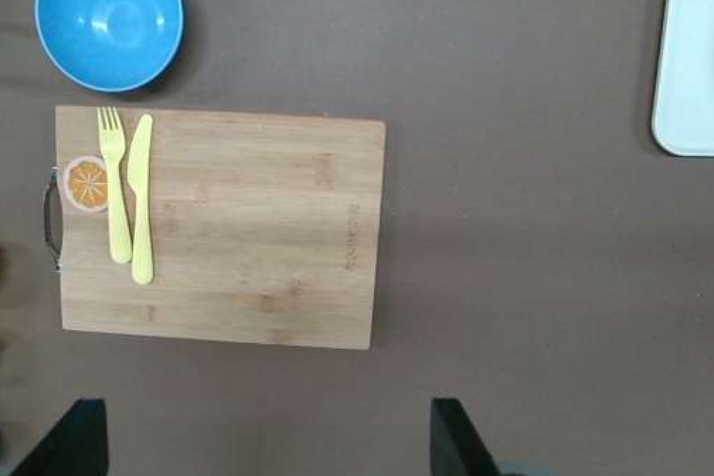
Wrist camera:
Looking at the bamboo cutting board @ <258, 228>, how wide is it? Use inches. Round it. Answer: 13 inches
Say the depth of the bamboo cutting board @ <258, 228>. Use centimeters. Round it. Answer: 55 centimeters
